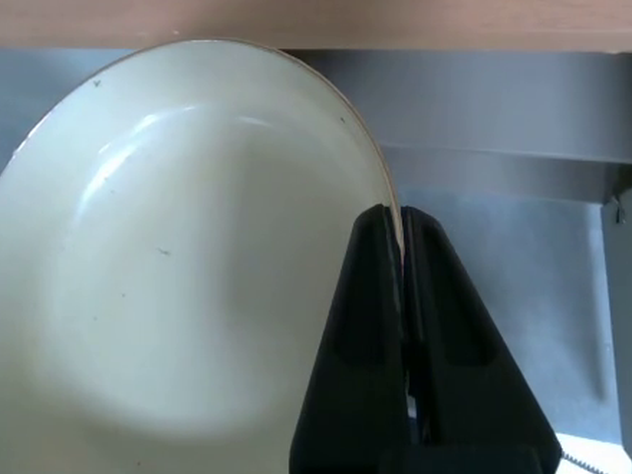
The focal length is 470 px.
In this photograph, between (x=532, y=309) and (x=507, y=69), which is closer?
(x=507, y=69)

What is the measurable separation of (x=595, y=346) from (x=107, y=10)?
86.4 centimetres

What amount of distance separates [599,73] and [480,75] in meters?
0.13

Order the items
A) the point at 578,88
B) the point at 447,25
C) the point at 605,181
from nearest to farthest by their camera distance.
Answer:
the point at 447,25, the point at 578,88, the point at 605,181

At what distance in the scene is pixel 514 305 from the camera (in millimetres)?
843

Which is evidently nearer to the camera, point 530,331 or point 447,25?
point 447,25

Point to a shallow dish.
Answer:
[177, 265]

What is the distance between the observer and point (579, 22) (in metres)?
0.18

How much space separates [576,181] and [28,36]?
72.0cm

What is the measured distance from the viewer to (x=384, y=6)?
0.686 ft

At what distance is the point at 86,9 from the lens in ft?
0.88

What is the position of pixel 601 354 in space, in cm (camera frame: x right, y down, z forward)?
(50.5, 20.8, 78.6)

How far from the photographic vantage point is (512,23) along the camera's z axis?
0.19 metres

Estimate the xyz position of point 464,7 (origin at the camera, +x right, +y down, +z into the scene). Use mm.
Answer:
(64, -99, 196)

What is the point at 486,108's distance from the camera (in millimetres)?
539

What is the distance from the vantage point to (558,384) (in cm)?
81.6

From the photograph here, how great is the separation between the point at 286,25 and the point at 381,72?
0.40 m

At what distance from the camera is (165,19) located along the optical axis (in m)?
0.25
